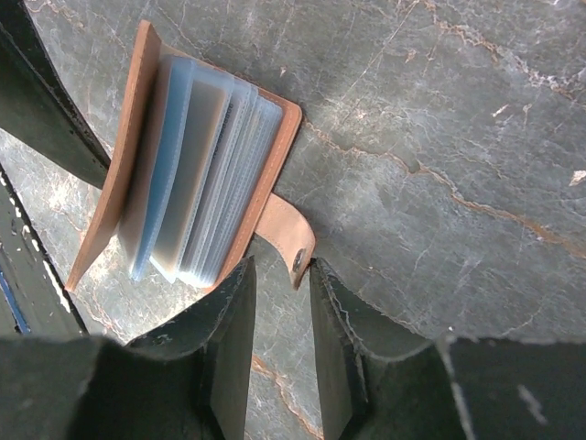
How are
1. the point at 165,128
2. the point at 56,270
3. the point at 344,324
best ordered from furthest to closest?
the point at 56,270
the point at 165,128
the point at 344,324

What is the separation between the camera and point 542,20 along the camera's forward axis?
0.433ft

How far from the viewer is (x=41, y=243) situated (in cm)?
29.2

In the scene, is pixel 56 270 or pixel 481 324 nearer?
pixel 481 324

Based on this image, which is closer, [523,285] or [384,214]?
[523,285]

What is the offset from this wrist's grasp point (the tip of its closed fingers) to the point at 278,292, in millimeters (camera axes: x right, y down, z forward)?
(-3, 18, 40)

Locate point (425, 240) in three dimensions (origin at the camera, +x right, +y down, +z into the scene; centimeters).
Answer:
(5.2, 0.8, 15.5)

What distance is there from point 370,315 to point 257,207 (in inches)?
4.14

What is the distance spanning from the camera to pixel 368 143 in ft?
0.537

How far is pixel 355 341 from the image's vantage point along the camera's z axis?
7.3 centimetres

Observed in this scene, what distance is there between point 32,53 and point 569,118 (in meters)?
0.186

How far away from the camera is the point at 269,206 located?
187mm

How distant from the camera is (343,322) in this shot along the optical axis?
86 millimetres

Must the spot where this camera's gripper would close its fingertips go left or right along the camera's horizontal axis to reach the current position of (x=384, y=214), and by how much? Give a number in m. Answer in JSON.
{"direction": "right", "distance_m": 0.041}

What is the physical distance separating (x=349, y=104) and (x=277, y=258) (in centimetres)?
7.7

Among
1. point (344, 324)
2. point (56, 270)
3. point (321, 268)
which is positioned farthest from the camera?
point (56, 270)

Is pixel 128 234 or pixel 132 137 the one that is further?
pixel 128 234

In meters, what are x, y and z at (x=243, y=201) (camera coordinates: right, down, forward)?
(-0.023, -0.009, 0.181)

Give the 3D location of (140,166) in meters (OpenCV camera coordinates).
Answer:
(-0.060, -0.021, 0.156)

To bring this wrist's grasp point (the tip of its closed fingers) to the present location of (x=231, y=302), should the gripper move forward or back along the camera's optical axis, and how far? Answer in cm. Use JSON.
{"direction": "back", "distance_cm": 5.2}

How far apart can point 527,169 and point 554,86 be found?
1.09 inches

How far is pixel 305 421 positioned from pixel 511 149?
147mm

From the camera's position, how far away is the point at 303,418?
0.612ft

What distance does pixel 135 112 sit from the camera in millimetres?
138

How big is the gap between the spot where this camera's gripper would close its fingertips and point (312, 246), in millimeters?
28

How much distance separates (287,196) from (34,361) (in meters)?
0.154

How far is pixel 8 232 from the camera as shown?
0.314 meters
